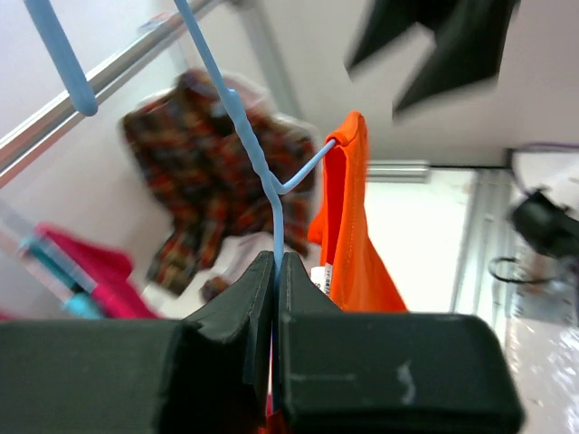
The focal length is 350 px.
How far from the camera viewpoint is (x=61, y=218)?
0.699 meters

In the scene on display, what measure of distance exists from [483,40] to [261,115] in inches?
14.54

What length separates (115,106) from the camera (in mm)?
752

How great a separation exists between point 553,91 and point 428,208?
307 mm

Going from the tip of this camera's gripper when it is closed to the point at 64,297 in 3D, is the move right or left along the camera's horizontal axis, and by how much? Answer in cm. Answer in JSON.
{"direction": "left", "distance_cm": 24.1}

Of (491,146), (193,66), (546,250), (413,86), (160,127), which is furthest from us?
(491,146)

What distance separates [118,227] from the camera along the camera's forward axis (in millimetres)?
811

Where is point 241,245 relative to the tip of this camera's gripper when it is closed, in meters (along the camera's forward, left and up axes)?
(0.677, 0.113, -0.040)

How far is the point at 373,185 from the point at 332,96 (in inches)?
9.12

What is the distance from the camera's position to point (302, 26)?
707 millimetres

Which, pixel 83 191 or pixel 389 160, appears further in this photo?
pixel 389 160

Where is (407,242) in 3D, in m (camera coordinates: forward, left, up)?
(0.719, -0.235, -0.043)

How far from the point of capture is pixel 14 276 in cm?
64.2

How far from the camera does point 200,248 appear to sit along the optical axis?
0.861 m

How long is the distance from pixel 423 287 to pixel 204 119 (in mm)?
490

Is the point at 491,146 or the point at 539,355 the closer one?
the point at 539,355

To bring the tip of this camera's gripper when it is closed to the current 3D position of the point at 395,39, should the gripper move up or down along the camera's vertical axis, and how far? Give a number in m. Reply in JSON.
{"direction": "up", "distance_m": 0.174}

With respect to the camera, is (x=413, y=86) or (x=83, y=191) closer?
(x=413, y=86)

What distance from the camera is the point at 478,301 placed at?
595mm

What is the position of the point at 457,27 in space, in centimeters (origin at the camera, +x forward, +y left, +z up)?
(23.2, -11.0, 12.9)

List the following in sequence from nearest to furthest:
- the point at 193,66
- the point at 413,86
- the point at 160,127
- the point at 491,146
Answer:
the point at 413,86, the point at 193,66, the point at 160,127, the point at 491,146

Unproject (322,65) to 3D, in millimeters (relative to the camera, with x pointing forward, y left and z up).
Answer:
(759, -66, 336)

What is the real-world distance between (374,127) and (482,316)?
47.3cm

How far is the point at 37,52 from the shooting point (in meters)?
0.629

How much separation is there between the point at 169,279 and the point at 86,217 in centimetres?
23.2

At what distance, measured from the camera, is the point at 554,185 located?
49.5 centimetres

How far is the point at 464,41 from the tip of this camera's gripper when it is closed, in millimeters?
203
